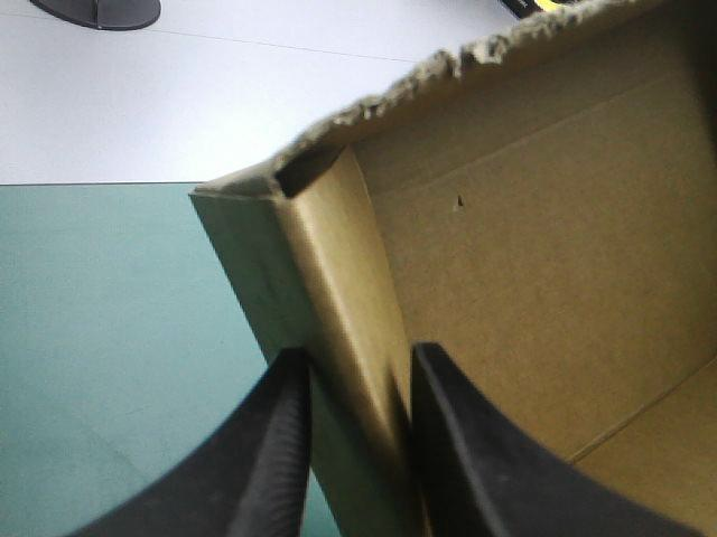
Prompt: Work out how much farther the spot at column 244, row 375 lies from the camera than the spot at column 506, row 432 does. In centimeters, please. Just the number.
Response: 34.1

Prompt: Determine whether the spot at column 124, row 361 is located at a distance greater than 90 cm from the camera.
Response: No

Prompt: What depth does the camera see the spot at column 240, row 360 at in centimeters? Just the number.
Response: 43.0

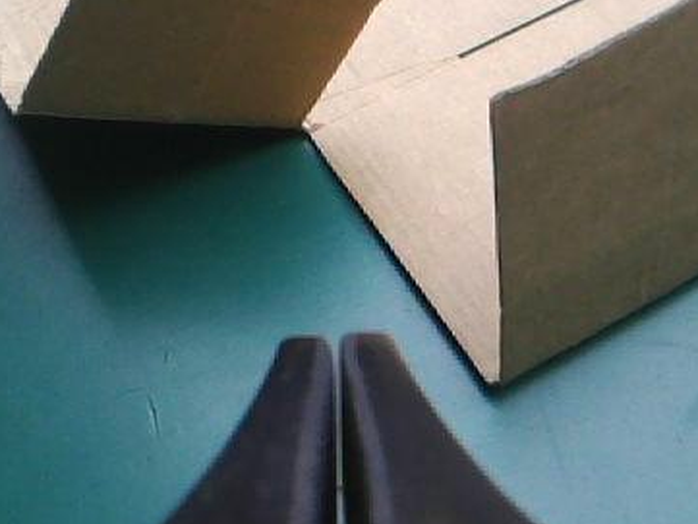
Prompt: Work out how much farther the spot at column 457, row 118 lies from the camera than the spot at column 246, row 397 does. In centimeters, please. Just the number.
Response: 5.0

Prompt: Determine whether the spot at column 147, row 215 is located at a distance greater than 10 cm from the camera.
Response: Yes

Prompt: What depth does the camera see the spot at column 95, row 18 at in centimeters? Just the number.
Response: 24.0

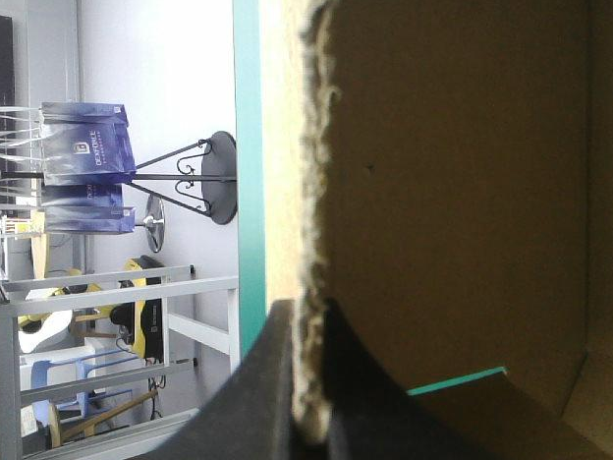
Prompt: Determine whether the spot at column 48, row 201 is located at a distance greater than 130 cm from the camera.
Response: Yes

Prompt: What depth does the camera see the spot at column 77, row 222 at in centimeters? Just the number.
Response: 228.1

